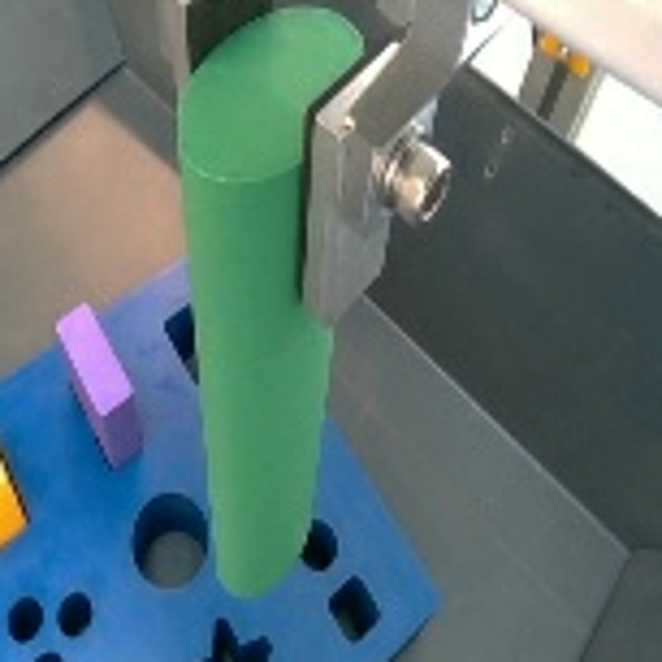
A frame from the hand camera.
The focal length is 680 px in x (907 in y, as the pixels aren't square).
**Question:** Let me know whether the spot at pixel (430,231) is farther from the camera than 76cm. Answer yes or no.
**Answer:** No.

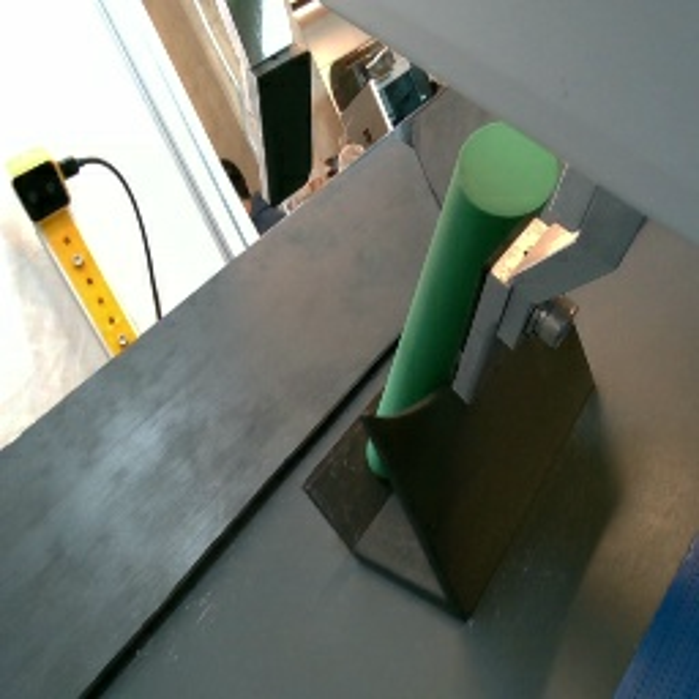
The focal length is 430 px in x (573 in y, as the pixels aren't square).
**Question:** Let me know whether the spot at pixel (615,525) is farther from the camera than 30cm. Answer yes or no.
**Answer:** No.

